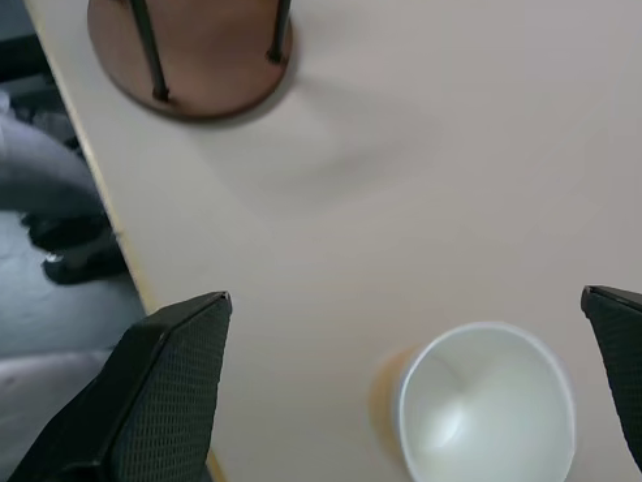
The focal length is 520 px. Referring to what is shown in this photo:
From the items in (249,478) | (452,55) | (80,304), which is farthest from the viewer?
(80,304)

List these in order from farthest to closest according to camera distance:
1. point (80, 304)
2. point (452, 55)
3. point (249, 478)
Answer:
point (80, 304), point (452, 55), point (249, 478)

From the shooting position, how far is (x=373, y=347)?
0.861ft

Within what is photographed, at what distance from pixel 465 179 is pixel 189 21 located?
175 millimetres

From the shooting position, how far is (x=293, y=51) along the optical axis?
29.1 centimetres

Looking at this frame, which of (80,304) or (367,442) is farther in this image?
(80,304)

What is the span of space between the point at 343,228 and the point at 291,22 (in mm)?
124

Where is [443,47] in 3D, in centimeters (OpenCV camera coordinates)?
(7.6, -12.0, 31.2)

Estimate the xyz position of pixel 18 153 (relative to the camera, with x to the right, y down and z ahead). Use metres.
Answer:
(-0.277, -0.081, 0.484)

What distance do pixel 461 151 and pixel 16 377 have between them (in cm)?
33.5

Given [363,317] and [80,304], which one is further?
[80,304]

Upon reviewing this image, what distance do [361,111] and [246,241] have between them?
10.0 cm

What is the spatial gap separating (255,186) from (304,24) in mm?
103

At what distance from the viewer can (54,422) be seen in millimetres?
65

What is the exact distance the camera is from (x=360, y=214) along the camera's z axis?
0.279 metres

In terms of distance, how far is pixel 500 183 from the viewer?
0.985 ft

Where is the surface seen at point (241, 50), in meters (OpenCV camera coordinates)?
(-0.042, -0.103, 0.278)

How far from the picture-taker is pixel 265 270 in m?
0.262

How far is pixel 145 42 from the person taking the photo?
222mm

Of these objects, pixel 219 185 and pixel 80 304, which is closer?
pixel 219 185

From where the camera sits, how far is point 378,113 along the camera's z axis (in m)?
0.293

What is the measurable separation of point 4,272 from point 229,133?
832mm

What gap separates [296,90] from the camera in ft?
0.940
